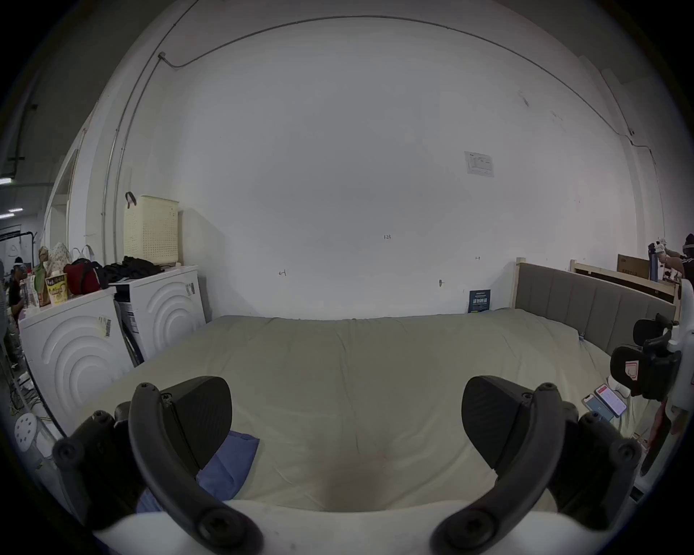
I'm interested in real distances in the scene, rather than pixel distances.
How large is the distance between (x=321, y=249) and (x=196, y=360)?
876 millimetres

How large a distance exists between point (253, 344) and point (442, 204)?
1282mm

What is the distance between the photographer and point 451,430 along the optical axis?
0.363m

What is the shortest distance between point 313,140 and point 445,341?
1336mm

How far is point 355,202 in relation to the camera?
114.5 cm

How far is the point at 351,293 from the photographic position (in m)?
1.227

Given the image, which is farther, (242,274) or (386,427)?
(242,274)

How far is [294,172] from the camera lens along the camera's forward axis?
112.9 centimetres

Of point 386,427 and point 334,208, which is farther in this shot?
point 334,208

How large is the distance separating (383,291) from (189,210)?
151.2 centimetres

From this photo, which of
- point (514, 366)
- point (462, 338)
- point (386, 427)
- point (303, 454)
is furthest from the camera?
point (462, 338)

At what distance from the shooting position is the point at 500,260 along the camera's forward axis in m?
1.144

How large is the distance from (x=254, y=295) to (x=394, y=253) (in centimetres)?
92.8

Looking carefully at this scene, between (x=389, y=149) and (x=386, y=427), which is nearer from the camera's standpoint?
(x=386, y=427)

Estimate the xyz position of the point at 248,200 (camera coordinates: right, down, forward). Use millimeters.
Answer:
(-635, -501, 1168)

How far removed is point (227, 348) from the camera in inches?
30.07

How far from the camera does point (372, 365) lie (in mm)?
682

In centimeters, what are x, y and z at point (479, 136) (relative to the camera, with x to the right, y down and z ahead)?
(92.2, -98.9, 101.3)

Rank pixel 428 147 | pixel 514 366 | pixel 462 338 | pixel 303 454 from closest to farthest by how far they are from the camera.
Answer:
1. pixel 303 454
2. pixel 514 366
3. pixel 462 338
4. pixel 428 147

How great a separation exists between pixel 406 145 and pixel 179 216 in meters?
1.714

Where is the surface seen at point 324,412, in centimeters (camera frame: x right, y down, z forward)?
(-6.0, 35.4, 46.5)

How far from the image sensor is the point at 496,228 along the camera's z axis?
111.3 cm

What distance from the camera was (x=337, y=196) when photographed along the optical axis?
1.144m
